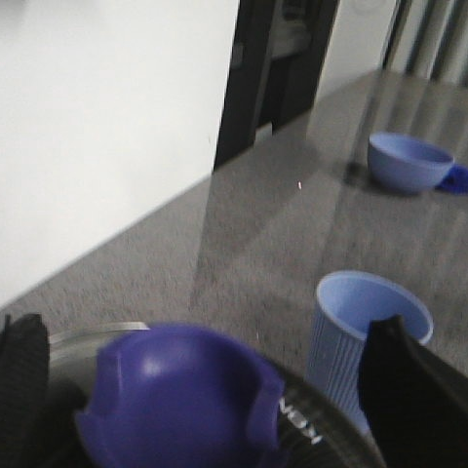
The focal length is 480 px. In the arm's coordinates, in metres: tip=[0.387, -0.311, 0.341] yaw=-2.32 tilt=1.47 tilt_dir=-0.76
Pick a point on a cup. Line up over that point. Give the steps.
Cup: pixel (350, 297)
Spot straight below the gripper: (186, 463)
Offset right in the picture ≈ 0.136 m
Offset up in the picture ≈ 0.225 m
Picture right, in the arm's axes = (cos(yaw), sin(yaw)) = (cos(-2.32), sin(-2.32)) = (-0.681, -0.732)
Picture up, in the arm's axes = (-sin(yaw), cos(yaw)) = (0.732, -0.681)
Move = offset right * picture right + offset up * picture up = 0.136 * (-0.681, -0.732) + 0.225 * (0.732, -0.681) = (0.072, -0.253) m
Goal = tip + move = (0.387, -0.311) + (0.072, -0.253) = (0.459, -0.564) m
Distance to move = sqrt(0.072^2 + (-0.253)^2) = 0.263 m
Lined up before moving (within 0.02 m)? 0.263 >= 0.02, so no
